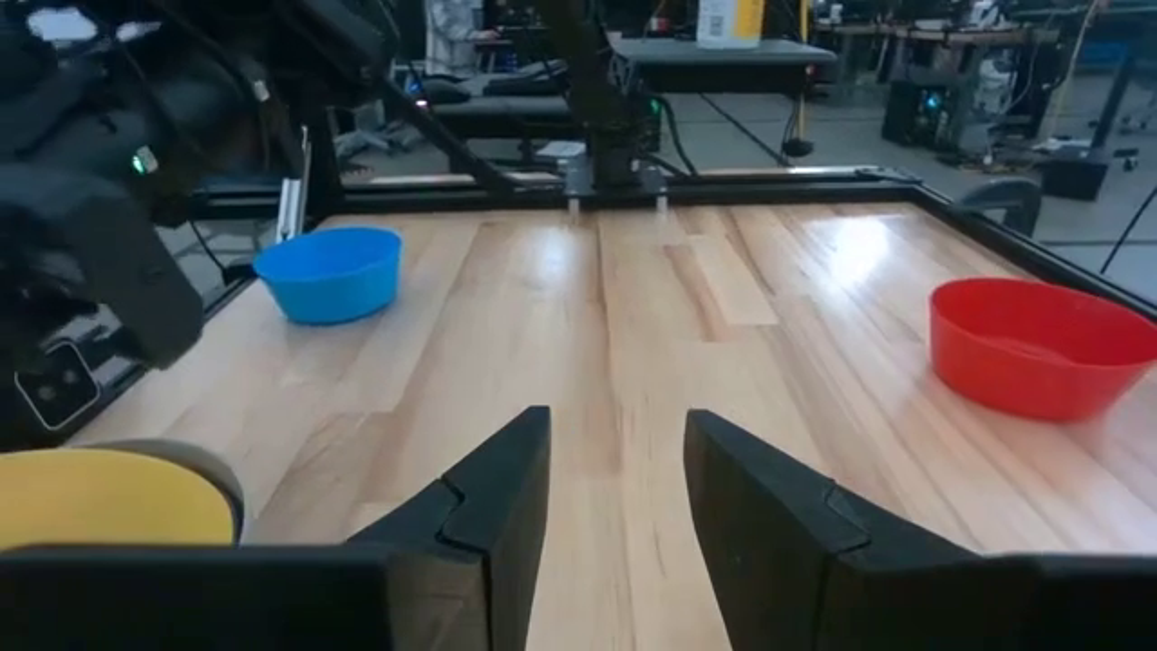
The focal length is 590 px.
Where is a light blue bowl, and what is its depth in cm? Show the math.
Position in the image: (322, 292)
Endpoints: (267, 285), (398, 267)
Size in pixels = √((398 - 267)² + (285 - 267)²) = 132 px
Physical size ≈ 10.1 cm
Depth = focal length · physical size / size in pixels = 590 · 10.1 / 132 = 45.1 cm
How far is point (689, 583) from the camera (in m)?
0.26
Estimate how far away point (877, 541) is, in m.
0.06
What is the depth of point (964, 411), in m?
0.36
